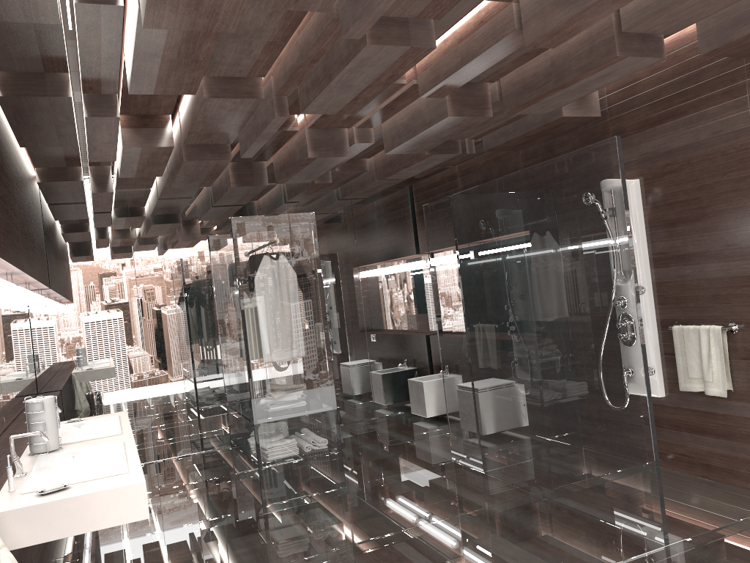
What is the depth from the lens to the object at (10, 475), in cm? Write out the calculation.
Opposite edges: (7, 454), (11, 492)
Real size across the view: about 13.7 cm
Apparent size = sqrt((11 - 7)^2 + (492 - 454)^2) = 38 px
Focal length: about 650 px
Depth = focal length * real size / apparent size = 650 * 13.7 / 38 = 234.3 cm
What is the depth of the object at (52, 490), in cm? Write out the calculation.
Opposite edges: (36, 494), (69, 485)
Real size across the view: about 12.0 cm
Apparent size = sqrt((69 - 36)^2 + (494 - 485)^2) = 34 px
Depth = focal length * real size / apparent size = 650 * 12.0 / 34 = 229.4 cm
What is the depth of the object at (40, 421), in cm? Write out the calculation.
Opposite edges: (40, 395), (47, 452)
Real size across the view: about 26.6 cm
Apparent size = sqrt((47 - 40)^2 + (452 - 395)^2) = 57 px
Depth = focal length * real size / apparent size = 650 * 26.6 / 57 = 303.3 cm
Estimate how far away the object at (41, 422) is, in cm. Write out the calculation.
Opposite edges: (40, 395), (46, 452)
Real size across the view: about 26.7 cm
Apparent size = sqrt((46 - 40)^2 + (452 - 395)^2) = 57 px
Depth = focal length * real size / apparent size = 650 * 26.7 / 57 = 304.5 cm
